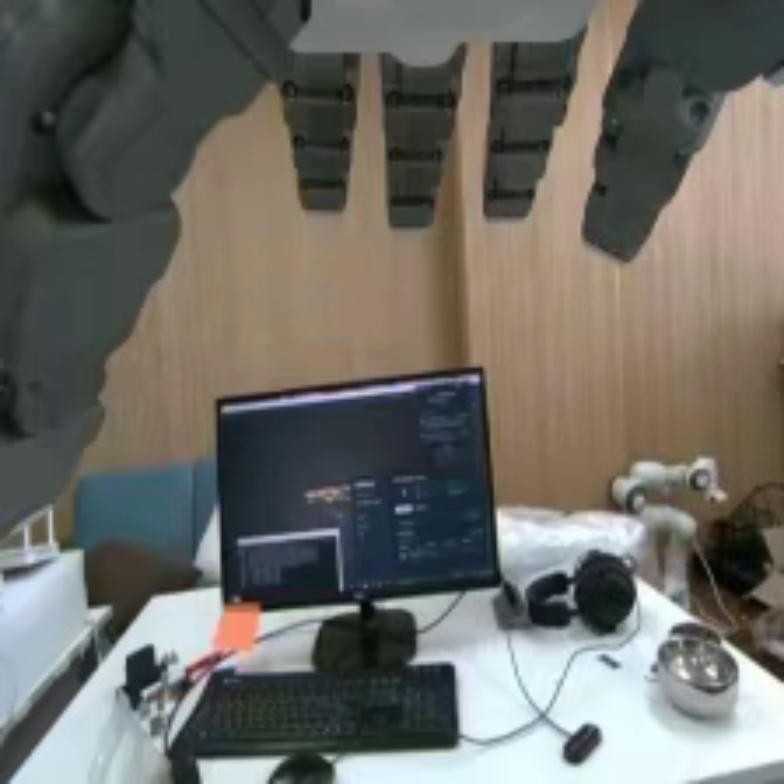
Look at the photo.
larger camera distance the monitor or the keyboard = the monitor
the monitor actual length = 0.538 meters
